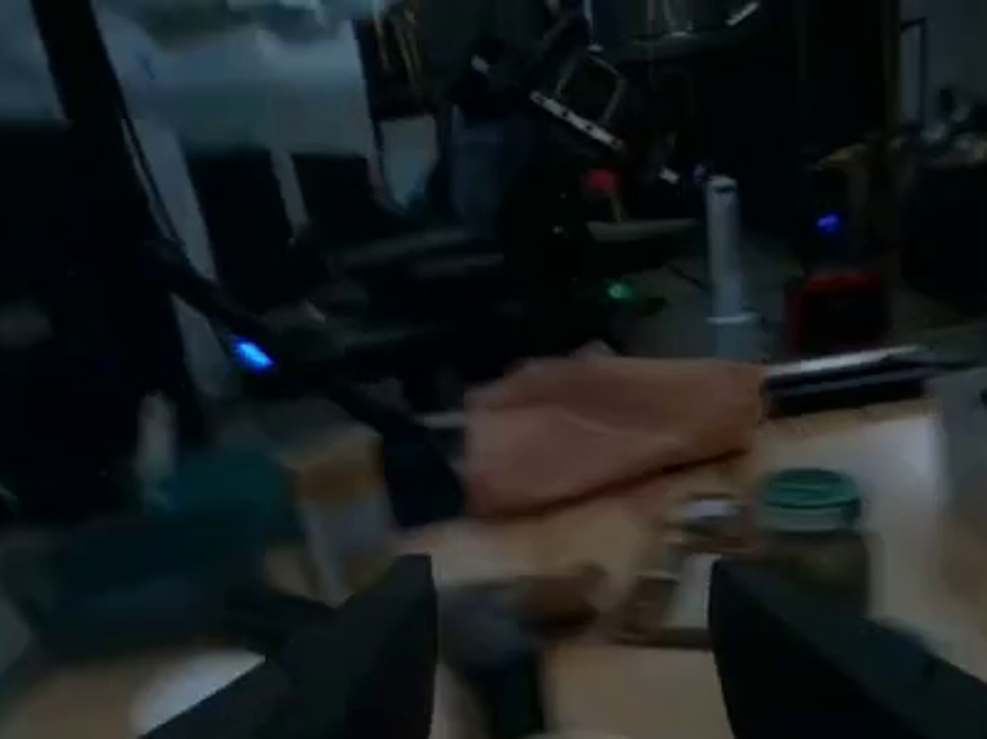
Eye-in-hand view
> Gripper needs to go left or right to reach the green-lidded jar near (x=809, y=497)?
Pretty sure it's right.
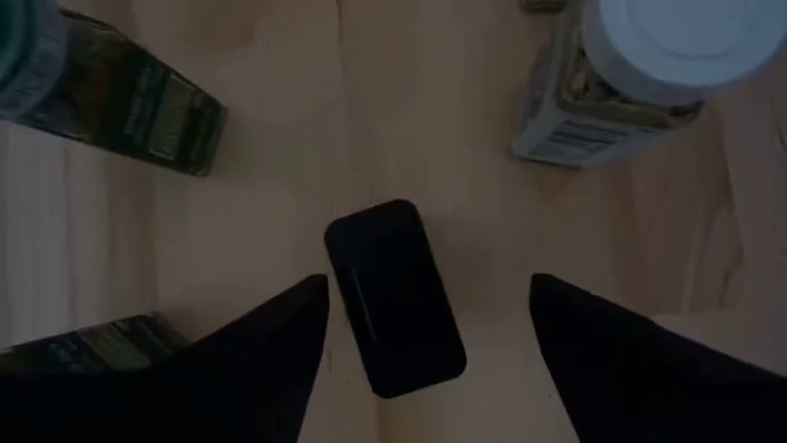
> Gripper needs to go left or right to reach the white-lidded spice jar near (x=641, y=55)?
Pretty sure it's right.
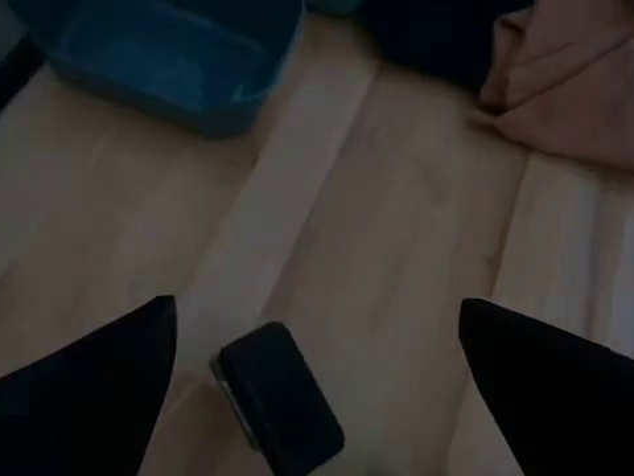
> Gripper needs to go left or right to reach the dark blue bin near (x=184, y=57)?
Pretty sure it's left.
